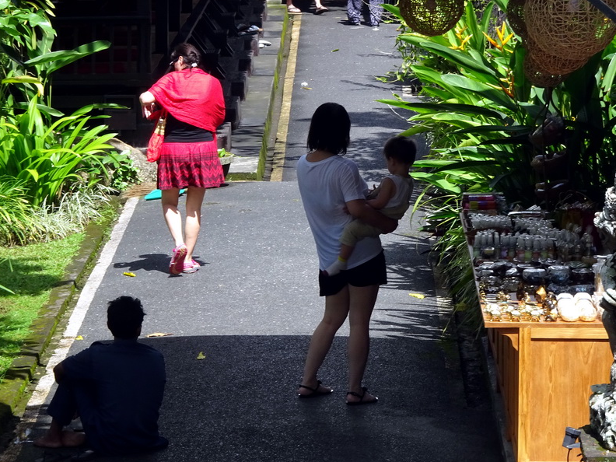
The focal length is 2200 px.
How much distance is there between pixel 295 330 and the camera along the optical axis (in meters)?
14.6

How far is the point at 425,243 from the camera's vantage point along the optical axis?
18615 mm

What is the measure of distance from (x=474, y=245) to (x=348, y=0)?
2978 cm

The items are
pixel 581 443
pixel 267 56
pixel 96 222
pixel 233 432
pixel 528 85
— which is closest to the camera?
pixel 581 443

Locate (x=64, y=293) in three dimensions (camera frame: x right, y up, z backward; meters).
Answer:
(-1.80, -0.46, -16.27)

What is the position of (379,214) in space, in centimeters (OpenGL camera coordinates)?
(38, 9, -1162)

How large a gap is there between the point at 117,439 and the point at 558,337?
249 centimetres

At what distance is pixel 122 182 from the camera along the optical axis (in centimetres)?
2229

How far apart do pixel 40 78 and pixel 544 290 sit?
11785mm

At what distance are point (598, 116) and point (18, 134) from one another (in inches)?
287

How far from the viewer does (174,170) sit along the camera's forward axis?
16.7 meters

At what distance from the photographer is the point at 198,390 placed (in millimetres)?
12715

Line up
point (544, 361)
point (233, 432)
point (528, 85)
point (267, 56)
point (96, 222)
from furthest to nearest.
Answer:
1. point (267, 56)
2. point (96, 222)
3. point (528, 85)
4. point (233, 432)
5. point (544, 361)

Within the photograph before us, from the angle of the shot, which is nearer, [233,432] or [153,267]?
[233,432]

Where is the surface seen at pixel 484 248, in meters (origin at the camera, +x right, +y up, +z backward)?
(0.91, -0.09, -11.34)

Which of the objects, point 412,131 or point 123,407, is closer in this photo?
point 123,407

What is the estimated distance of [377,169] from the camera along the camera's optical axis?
23.4 metres

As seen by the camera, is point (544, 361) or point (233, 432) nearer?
point (544, 361)

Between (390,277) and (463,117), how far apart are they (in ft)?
4.55

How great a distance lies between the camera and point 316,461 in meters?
10.8

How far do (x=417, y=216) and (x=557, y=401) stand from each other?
1081 cm

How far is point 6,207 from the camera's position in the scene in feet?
61.9

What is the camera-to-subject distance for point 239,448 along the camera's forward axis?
11189 millimetres
